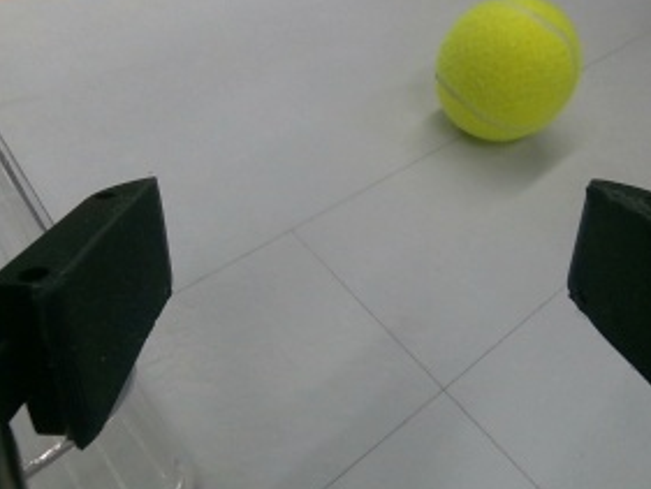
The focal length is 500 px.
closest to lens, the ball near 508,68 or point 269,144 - The ball near 508,68
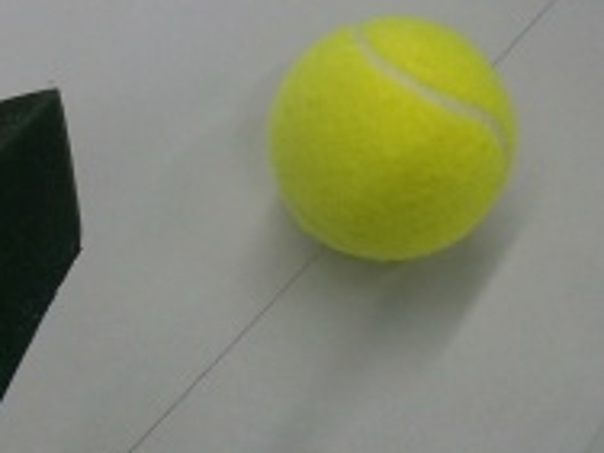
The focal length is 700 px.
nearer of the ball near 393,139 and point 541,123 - The ball near 393,139
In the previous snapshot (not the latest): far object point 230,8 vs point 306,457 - Point 230,8
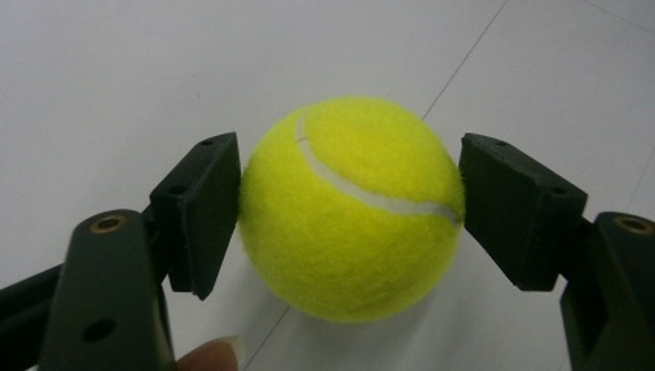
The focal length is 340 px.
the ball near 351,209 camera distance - 0.06 metres
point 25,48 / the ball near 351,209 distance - 0.19 metres
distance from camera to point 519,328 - 0.12 metres
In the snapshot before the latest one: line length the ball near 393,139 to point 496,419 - 0.08 metres
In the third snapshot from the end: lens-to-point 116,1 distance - 0.35 metres
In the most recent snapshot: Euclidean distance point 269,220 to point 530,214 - 0.06 metres
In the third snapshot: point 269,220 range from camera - 0.07 metres
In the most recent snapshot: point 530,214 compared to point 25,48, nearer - Point 530,214
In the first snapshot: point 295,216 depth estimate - 0.22 metres
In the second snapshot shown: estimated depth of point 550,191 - 0.22 metres
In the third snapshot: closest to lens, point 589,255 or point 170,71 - Point 589,255
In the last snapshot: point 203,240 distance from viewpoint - 0.08 metres
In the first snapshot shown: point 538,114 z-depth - 0.23 metres
